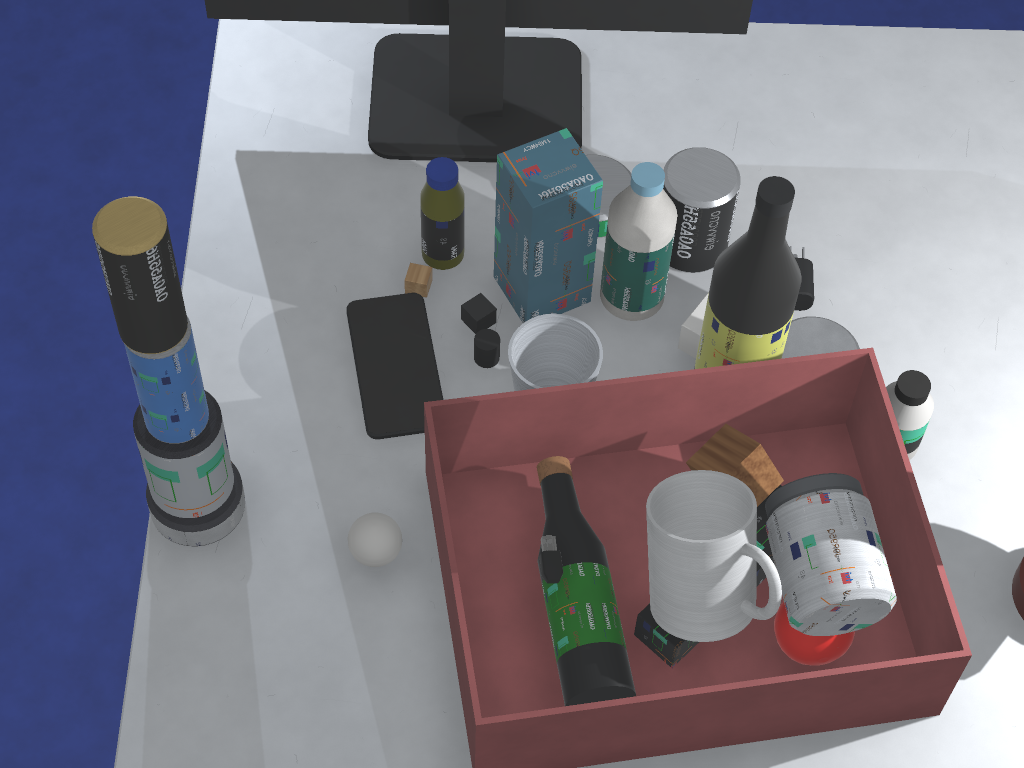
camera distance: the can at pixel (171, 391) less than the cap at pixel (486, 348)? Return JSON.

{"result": true}

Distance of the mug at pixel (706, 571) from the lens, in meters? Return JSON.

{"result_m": 1.5}

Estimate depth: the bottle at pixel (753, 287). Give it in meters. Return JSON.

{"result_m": 1.6}

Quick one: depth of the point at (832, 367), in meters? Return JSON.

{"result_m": 1.7}

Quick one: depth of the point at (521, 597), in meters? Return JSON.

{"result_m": 1.6}

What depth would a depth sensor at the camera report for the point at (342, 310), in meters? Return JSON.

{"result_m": 1.8}

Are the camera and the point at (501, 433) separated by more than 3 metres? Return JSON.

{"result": false}

